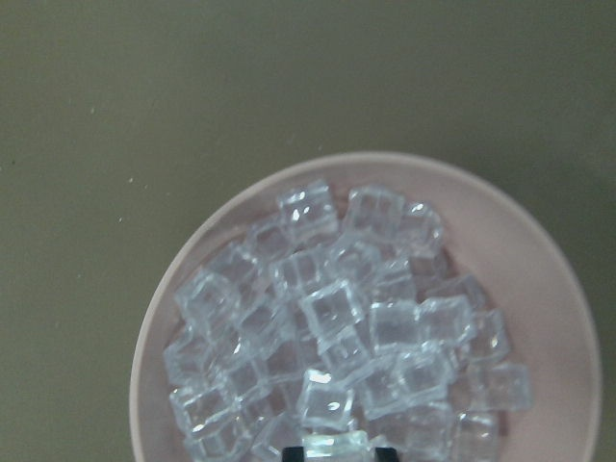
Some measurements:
depth from camera for the spot at pixel (549,133)
[a] 20.3 cm [b] 30.6 cm
=> b
camera to the spot at pixel (157,145) distance pls
[a] 55.0 cm [b] 31.3 cm [c] 17.8 cm
=> b
Can you tell how far the spot at pixel (395,59) is from the camera?
[a] 58.5 cm [b] 31.2 cm
=> b
